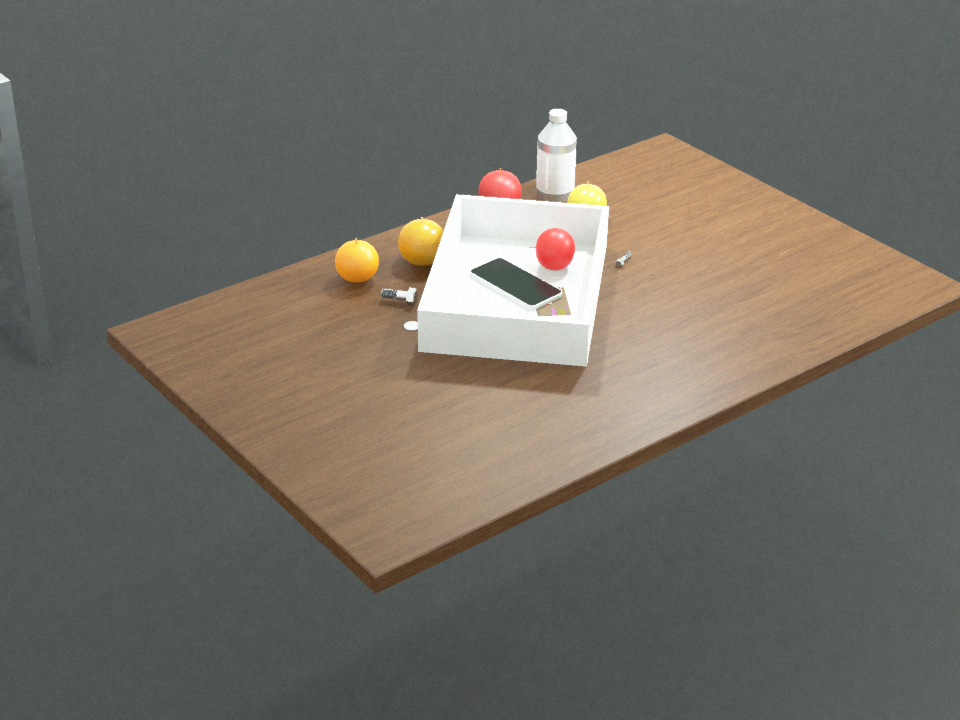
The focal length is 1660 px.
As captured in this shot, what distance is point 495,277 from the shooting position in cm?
272.4

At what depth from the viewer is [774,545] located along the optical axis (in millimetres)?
3506

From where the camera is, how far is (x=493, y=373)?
2.509 metres

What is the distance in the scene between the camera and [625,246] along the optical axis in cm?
284.0

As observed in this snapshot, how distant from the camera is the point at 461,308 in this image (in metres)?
2.659

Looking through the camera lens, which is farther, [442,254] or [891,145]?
[891,145]

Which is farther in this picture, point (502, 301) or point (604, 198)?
point (604, 198)

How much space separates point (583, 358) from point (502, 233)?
408 millimetres

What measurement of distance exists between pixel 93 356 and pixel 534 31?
239.8 centimetres

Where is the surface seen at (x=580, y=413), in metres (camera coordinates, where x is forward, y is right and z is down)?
(2.424, 0.146, 0.078)

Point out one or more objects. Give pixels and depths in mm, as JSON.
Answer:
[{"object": "bottle", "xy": [556, 159], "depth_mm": 2925}, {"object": "phone", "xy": [515, 283], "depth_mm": 2708}]

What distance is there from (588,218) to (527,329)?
37.4cm

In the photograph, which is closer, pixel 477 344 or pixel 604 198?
pixel 477 344

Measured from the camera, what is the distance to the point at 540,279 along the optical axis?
272.0 cm

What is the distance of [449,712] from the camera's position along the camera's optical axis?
3090 mm

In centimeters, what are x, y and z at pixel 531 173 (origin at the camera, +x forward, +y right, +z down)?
(493.5, 15.3, -55.3)

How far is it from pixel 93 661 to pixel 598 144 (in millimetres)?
2532

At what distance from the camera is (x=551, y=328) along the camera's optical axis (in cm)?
249.9
